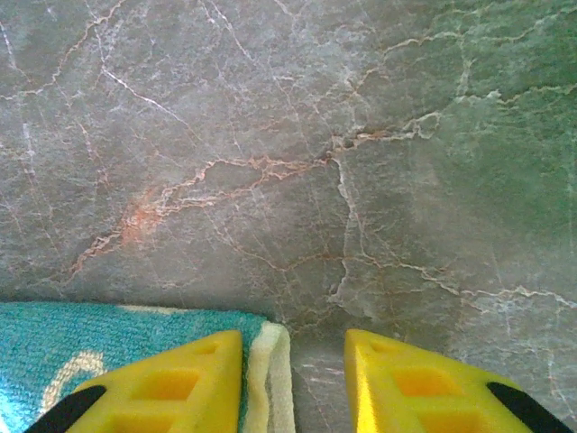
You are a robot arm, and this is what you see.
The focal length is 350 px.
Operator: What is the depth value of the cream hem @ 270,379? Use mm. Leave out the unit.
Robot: 94
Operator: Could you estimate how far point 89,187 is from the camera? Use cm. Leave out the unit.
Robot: 11
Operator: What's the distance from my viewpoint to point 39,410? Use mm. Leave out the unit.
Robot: 98
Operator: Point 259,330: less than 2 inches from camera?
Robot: no
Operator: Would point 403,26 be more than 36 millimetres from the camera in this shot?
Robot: yes
